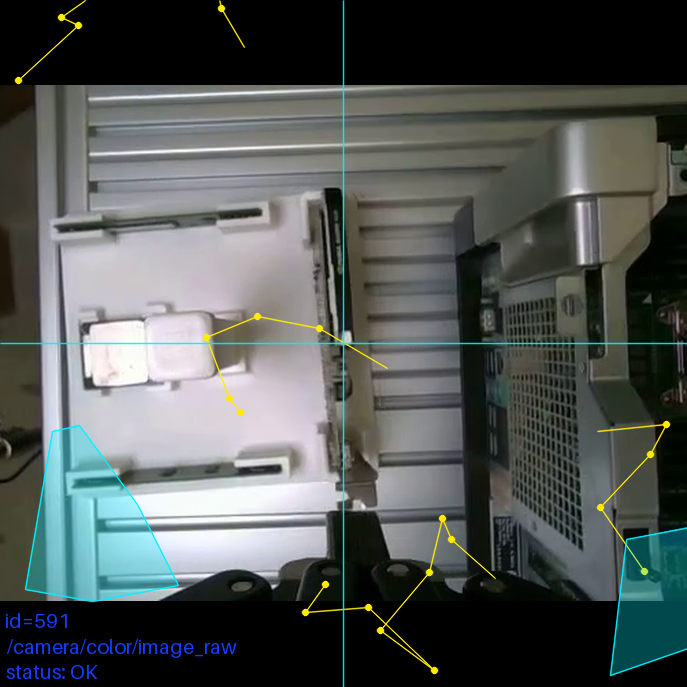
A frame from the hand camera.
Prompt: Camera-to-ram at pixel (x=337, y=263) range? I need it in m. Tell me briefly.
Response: Approximately 0.297 m.

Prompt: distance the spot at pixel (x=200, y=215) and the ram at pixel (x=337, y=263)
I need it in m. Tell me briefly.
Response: Just about 0.110 m.

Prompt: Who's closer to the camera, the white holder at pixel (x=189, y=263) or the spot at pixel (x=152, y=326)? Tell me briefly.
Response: The spot at pixel (x=152, y=326) is in front.

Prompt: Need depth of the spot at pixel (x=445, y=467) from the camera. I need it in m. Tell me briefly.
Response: The depth is 0.381 m.

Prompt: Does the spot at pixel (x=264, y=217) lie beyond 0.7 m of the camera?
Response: no

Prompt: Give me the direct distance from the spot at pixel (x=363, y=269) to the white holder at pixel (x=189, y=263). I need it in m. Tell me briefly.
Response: It's about 0.121 m.

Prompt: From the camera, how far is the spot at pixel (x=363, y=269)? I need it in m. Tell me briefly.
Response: Around 0.379 m.

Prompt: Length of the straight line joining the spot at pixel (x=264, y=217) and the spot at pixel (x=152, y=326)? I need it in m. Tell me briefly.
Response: Straight line: 0.148 m.

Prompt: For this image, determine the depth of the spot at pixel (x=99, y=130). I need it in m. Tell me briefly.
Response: 0.371 m or so.

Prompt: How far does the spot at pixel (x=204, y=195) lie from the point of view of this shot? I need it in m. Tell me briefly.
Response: About 0.374 m from the camera.

